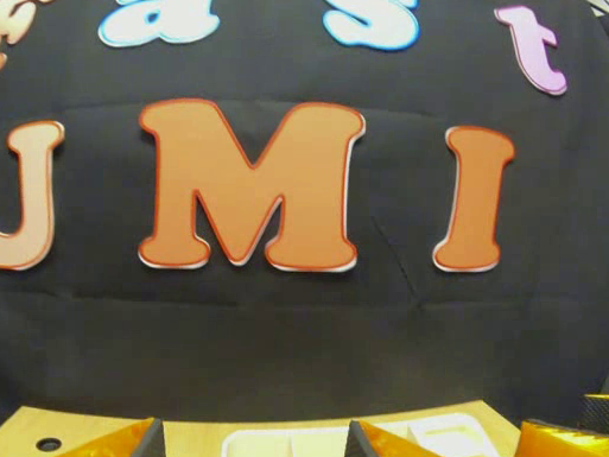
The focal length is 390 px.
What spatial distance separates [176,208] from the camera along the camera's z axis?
0.575 metres

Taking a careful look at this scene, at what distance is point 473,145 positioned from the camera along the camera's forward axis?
0.647m

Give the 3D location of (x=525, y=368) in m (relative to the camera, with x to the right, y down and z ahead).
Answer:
(0.571, 0.365, 0.780)

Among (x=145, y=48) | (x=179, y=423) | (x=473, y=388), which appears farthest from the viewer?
(x=473, y=388)

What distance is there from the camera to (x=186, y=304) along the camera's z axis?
623 millimetres

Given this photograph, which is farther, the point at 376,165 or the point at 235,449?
the point at 376,165

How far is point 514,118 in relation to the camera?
0.658m

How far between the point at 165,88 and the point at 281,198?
0.933 feet

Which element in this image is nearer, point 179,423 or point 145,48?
point 145,48

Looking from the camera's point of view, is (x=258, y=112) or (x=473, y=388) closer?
(x=258, y=112)

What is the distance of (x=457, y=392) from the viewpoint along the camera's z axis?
2.518ft

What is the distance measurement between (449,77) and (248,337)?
667 millimetres

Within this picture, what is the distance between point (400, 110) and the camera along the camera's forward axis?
0.617m

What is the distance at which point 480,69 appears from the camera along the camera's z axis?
2.113 ft

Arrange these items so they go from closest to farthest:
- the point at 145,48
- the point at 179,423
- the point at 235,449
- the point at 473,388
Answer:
the point at 235,449 → the point at 145,48 → the point at 179,423 → the point at 473,388

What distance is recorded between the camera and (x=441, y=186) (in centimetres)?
64.9

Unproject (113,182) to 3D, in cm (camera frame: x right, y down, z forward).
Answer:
(-30.9, -9.6, 56.7)

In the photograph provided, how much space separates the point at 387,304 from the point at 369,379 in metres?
0.200

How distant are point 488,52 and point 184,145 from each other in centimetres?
63.8

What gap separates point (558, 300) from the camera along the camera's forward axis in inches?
27.35

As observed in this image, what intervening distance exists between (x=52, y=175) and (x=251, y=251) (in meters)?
0.379

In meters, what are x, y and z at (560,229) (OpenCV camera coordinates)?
(0.547, -0.020, 0.678)
